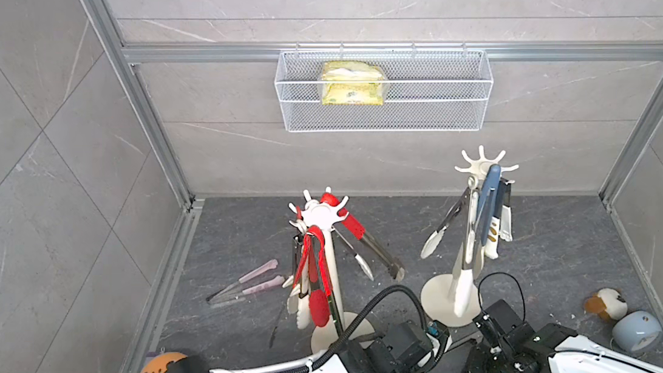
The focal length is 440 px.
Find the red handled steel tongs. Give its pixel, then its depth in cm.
(392, 266), 85.3 cm
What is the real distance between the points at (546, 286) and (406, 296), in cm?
50.0
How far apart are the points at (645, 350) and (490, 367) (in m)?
0.397
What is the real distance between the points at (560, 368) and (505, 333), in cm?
11.1
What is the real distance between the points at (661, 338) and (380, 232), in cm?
65.9
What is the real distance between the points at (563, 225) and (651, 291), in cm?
26.0
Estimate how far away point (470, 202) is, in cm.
70.7
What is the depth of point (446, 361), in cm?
92.8
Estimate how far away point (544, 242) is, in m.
1.132
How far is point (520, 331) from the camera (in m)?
0.696
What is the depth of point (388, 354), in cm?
63.7
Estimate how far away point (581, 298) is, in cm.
102.6
